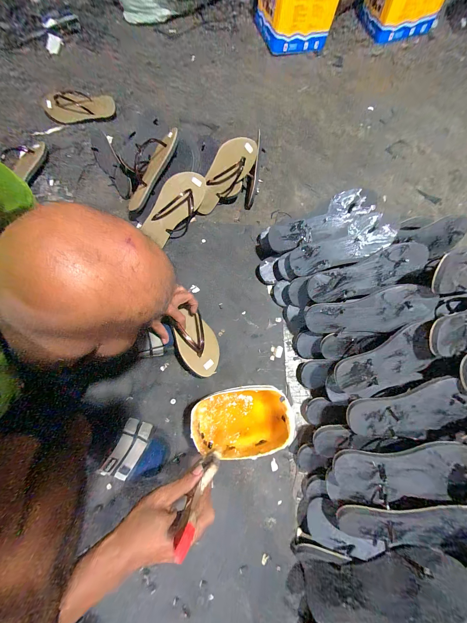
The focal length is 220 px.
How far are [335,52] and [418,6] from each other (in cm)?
45.3

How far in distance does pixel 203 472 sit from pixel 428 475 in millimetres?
380

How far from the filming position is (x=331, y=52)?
0.906m

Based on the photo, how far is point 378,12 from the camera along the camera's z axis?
93.7 centimetres

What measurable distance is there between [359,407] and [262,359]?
22.4 centimetres

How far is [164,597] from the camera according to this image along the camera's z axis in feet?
1.462

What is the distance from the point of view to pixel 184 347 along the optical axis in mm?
514

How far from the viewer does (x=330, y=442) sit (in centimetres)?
44.4

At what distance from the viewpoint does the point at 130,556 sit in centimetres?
27.8

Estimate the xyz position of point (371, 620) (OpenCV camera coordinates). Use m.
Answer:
(0.209, 0.468, 0.336)

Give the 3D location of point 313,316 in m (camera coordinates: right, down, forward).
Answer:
(0.182, 0.011, 0.502)

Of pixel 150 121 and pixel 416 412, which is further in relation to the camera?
pixel 150 121

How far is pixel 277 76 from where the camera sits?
3.157 feet

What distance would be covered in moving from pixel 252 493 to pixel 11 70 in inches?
61.33

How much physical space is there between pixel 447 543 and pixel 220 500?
1.303ft

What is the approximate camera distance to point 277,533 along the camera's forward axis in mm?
456

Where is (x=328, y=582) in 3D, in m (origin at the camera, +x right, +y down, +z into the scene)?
(0.163, 0.467, 0.382)

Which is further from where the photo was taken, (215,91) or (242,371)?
(215,91)

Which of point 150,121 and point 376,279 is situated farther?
point 150,121

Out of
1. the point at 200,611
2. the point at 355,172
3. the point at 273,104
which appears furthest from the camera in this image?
the point at 273,104

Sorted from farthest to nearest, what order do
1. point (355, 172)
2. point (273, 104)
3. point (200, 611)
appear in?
point (273, 104), point (355, 172), point (200, 611)

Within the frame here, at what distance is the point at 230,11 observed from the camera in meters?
0.929

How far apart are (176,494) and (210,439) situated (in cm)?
17.3
